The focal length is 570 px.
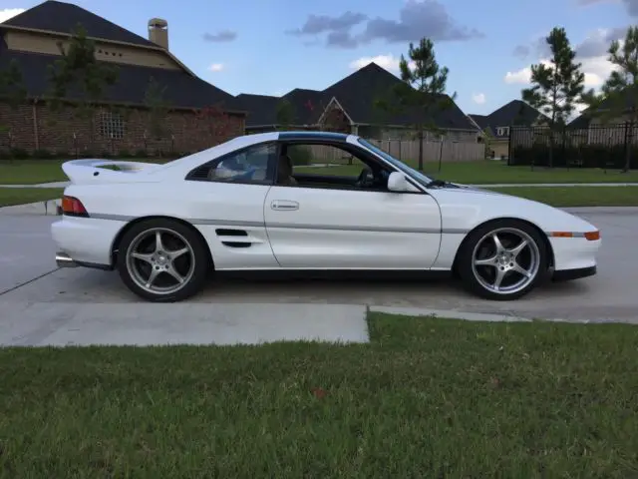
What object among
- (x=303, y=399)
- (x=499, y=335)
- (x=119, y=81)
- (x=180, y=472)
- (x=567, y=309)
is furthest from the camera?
(x=119, y=81)

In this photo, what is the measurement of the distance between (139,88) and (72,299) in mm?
37747

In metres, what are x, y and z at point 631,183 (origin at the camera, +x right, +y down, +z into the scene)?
(10.56, -1.90, 19.42)

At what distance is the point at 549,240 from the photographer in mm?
5000

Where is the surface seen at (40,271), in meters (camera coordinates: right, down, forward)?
(-3.00, 0.35, 6.18)

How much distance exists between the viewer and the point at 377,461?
2389 millimetres

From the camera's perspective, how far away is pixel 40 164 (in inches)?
1206

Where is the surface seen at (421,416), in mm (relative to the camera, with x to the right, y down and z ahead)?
(495, 858, 2785)

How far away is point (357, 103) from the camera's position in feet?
165

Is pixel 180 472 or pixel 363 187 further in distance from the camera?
pixel 363 187

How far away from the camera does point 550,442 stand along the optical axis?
100 inches

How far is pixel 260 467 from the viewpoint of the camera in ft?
7.70

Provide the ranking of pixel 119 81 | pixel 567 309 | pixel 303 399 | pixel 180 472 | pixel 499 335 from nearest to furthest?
pixel 180 472 → pixel 303 399 → pixel 499 335 → pixel 567 309 → pixel 119 81

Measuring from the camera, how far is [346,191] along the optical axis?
5.02 metres

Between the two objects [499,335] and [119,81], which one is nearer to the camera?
[499,335]

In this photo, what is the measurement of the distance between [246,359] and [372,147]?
268 cm

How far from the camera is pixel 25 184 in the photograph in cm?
1727

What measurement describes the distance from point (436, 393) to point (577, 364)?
96 cm

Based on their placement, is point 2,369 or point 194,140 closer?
point 2,369

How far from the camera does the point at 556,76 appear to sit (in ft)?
101

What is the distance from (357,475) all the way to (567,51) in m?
32.8

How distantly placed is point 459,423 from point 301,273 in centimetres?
256

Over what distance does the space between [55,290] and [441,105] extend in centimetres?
2546
